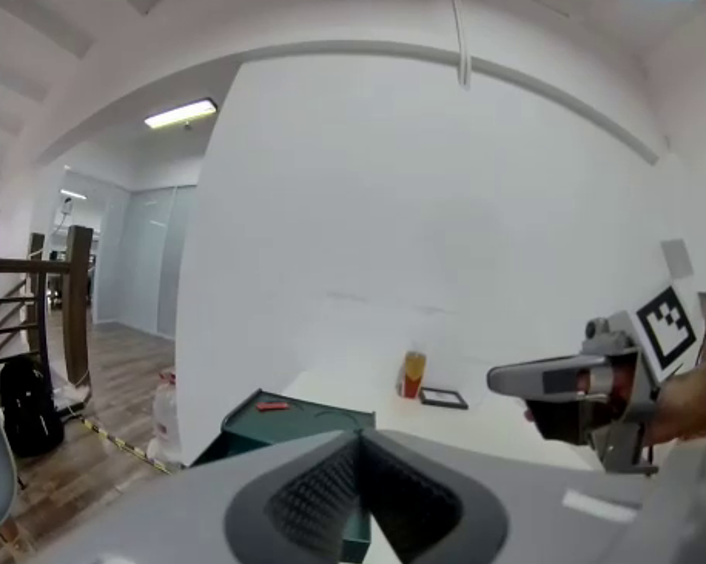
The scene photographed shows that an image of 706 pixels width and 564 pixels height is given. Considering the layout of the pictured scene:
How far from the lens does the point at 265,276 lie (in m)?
0.80

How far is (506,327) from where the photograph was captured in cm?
71.6

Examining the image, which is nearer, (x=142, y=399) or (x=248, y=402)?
(x=248, y=402)

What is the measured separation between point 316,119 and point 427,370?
101.9cm

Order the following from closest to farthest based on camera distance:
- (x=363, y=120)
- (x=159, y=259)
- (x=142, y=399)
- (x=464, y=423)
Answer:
1. (x=464, y=423)
2. (x=363, y=120)
3. (x=142, y=399)
4. (x=159, y=259)

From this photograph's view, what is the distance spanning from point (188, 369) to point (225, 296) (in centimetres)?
36.8

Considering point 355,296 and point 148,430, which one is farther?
point 148,430

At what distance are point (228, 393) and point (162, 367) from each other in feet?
6.47

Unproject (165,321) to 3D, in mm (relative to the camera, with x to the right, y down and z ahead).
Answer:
(-2806, 496, 2872)

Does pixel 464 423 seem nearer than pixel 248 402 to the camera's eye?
No

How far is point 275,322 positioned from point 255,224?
1.209 ft

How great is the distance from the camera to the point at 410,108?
2.632ft

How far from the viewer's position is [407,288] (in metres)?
0.75

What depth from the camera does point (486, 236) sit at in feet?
2.44

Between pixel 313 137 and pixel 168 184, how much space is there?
356.1cm

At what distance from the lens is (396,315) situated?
2.462 feet

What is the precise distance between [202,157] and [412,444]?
13.197 ft

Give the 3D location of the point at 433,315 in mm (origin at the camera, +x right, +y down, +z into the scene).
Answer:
(270, 106, 741)

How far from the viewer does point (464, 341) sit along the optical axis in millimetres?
725

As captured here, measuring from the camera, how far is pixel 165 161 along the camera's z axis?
9.667 ft

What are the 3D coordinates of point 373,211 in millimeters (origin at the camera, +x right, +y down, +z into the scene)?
(70, -238, 782)

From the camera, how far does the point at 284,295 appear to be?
2.578 feet

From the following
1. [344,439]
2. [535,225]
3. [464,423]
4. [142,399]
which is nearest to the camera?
[344,439]
